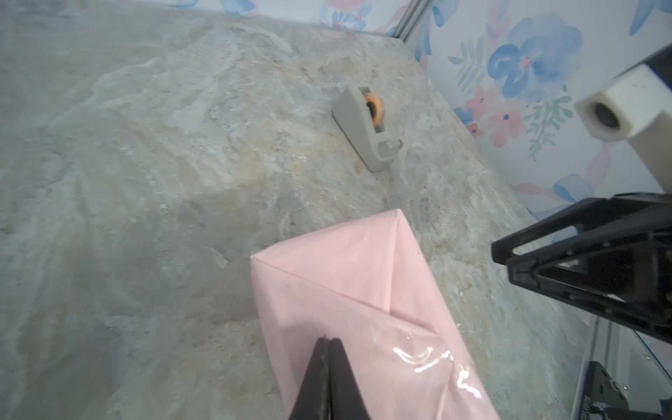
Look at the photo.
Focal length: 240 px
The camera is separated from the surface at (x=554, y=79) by 47.3 cm.
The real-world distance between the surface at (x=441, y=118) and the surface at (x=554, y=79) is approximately 21.3 cm.
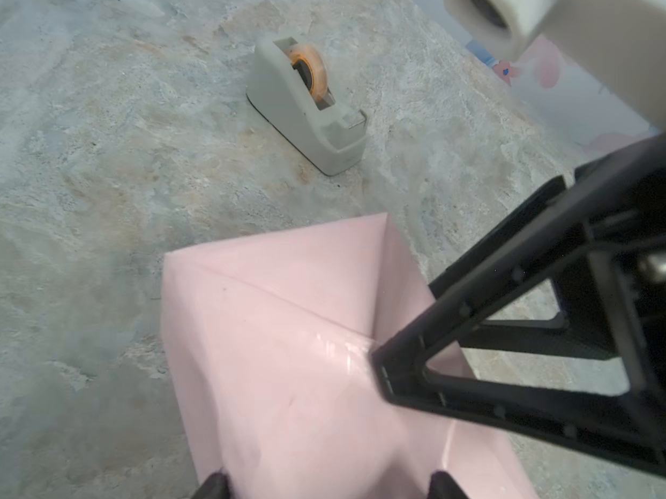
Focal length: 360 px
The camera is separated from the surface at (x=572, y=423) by 8.2 cm.
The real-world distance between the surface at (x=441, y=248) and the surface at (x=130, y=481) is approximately 28.0 cm.
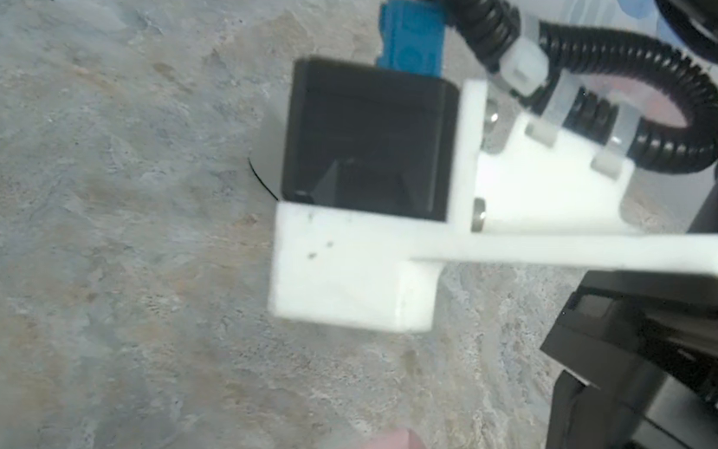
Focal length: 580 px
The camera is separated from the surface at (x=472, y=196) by 11.0 cm.
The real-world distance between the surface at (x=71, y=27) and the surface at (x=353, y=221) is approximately 38.2 cm.
